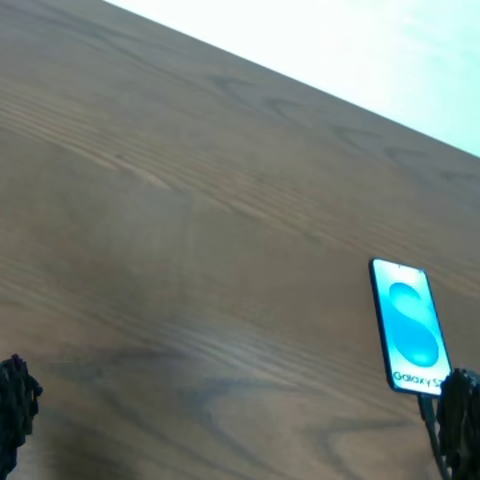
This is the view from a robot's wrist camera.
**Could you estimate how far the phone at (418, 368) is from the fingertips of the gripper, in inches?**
15.7 inches

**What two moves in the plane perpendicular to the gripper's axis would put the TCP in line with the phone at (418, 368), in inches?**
right 7.2 inches, then down 9.3 inches

